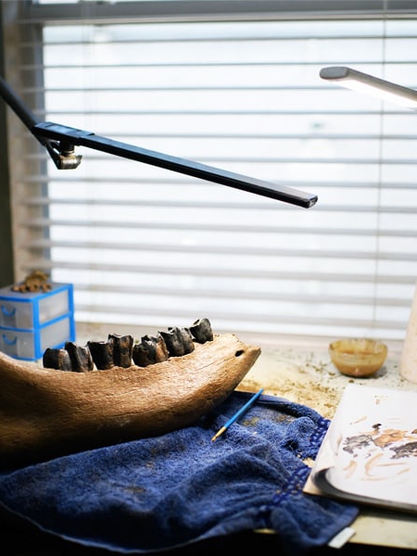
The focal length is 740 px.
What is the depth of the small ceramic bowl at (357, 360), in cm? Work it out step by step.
Edge pixels: (328, 354), (387, 354)
Physical size across the view ≈ 11.6 cm
Size in the image = 387 − 328 = 59 px
Depth = focal length × physical size ÷ size in the image = 740 × 11.6 ÷ 59 = 145.5 cm
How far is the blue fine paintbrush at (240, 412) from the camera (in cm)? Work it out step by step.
Edge pixels: (211, 442), (263, 389)
Physical size across the view ≈ 12.4 cm
Size in the image = √((263 − 211)² + (442 − 389)²) = 74 px
Depth = focal length × physical size ÷ size in the image = 740 × 12.4 ÷ 74 = 124.0 cm
